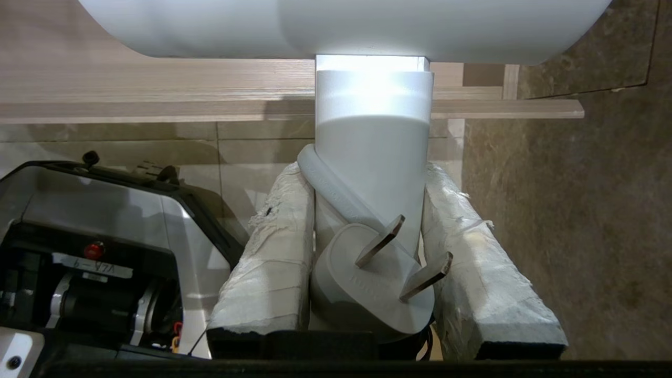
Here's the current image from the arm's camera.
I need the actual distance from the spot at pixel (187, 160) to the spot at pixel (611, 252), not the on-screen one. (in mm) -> Approximately 755 mm.
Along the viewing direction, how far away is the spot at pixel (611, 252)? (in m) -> The spot at pixel (611, 252) sits about 0.381 m away.
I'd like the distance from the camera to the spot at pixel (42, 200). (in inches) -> About 21.0 in from the camera.
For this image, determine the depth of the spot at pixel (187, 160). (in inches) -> 29.6 in from the camera.
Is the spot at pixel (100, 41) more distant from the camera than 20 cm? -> yep
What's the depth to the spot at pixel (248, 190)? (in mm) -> The camera is 777 mm from the spot at pixel (248, 190).
